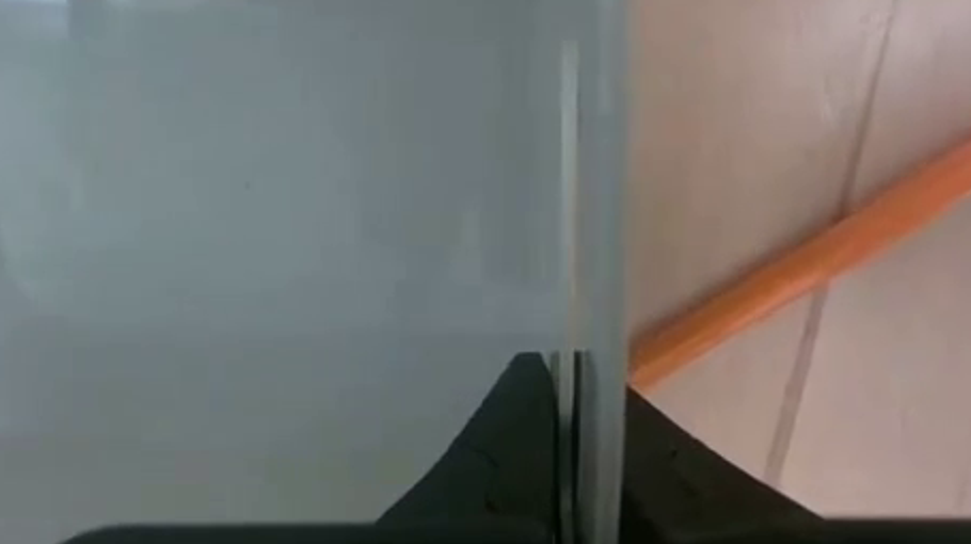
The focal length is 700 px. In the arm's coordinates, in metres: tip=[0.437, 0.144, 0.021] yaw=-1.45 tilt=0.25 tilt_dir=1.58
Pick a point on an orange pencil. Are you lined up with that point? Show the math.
Orange pencil: pixel (910, 201)
Spot straight below the gripper: (573, 309)
Error right in the picture ≈ 0.054 m
Error up in the picture ≈ 0.025 m
Picture right, in the arm's axes = (cos(yaw), sin(yaw)) = (cos(-1.45), sin(-1.45)) = (0.121, -0.993)
Picture up, in the arm's axes = (-sin(yaw), cos(yaw)) = (0.993, 0.121)
Move = error right * picture right + error up * picture up = 0.054 * (0.121, -0.993) + 0.025 * (0.993, 0.121) = (0.031, -0.051) m
New position = tip + move = (0.437, 0.144) + (0.031, -0.051) = (0.468, 0.093) m
Distance to move = sqrt(0.031^2 + (-0.051)^2) = 0.060 m
Lined up (within 0.02 m)? 0.060 >= 0.02, so no
